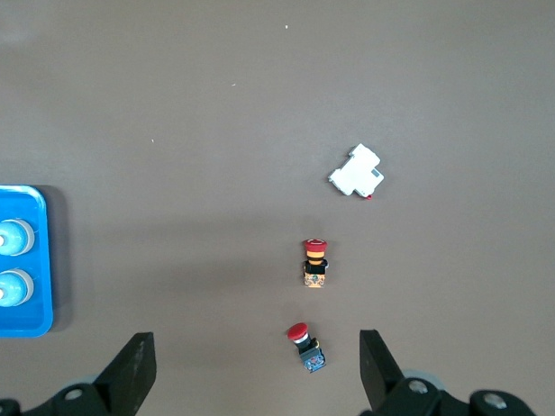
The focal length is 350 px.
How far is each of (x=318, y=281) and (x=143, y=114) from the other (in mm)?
407

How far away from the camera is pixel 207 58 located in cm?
57.9

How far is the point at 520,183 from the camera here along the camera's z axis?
1.902ft

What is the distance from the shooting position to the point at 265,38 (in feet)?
1.880

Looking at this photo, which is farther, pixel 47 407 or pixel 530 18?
pixel 530 18

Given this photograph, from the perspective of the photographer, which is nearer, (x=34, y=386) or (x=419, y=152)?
(x=419, y=152)

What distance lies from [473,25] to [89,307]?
0.813 meters

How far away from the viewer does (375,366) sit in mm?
122

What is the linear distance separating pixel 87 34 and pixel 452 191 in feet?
2.188

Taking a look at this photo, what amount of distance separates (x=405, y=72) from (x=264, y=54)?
23.5 centimetres

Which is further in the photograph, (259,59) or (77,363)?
(77,363)

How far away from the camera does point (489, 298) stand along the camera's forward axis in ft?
1.965

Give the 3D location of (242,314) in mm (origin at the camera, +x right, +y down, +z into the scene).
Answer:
(-61, 189, 616)

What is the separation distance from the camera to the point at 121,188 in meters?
0.603

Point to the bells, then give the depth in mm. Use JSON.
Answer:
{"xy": [10, 237], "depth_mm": 577}

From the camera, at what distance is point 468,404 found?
101 millimetres

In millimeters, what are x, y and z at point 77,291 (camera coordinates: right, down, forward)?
(-359, 150, 622)

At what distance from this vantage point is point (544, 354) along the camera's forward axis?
60.5 cm
